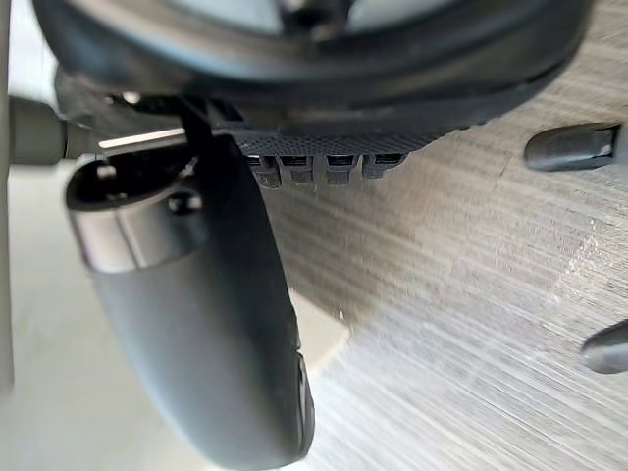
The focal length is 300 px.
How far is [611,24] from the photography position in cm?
41.7

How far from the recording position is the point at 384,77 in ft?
0.163

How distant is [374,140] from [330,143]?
12 millimetres

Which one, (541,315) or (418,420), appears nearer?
(541,315)

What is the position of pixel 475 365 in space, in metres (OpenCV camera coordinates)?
(0.320, 0.254, 0.605)

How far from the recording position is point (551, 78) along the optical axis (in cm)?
5.8

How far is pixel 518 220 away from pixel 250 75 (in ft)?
1.982

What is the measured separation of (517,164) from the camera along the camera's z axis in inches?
20.25

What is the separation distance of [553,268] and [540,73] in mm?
591

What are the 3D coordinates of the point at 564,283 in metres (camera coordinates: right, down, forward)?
(0.424, 0.071, 0.507)

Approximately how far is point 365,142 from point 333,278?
0.678 m

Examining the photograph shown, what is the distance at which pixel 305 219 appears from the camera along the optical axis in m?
0.767

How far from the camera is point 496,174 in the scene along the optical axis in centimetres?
53.3

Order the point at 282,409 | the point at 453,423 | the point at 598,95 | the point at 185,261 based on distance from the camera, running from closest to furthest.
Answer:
the point at 185,261, the point at 282,409, the point at 598,95, the point at 453,423

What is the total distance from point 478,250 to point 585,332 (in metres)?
0.215

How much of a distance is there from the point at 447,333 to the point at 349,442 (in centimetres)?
44.4

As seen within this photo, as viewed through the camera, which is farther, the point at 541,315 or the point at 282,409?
the point at 541,315

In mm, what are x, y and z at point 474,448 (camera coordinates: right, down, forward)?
(334, 446, 633)

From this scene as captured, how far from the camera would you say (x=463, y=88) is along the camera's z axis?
5.3 centimetres

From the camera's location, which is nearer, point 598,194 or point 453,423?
point 598,194

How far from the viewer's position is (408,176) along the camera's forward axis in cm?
61.2

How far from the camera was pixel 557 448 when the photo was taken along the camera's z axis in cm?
54.8

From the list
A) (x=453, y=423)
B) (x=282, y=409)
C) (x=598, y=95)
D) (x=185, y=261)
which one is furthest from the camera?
(x=453, y=423)
